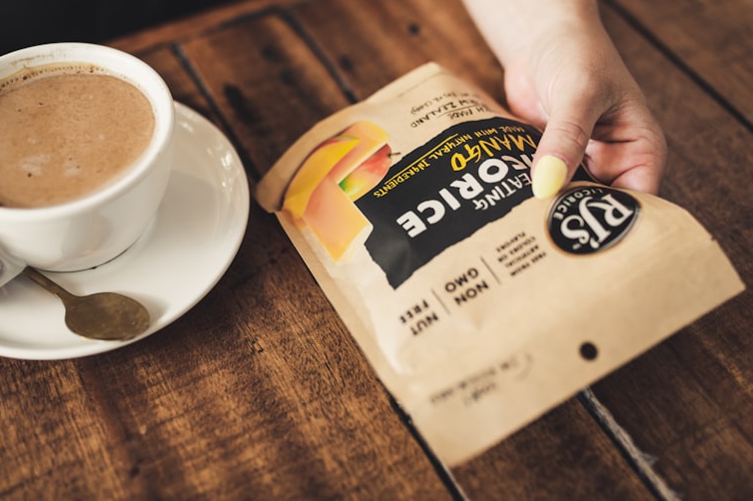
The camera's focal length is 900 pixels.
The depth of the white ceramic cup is 35.4 centimeters.
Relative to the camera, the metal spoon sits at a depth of 38.6 centimeters.
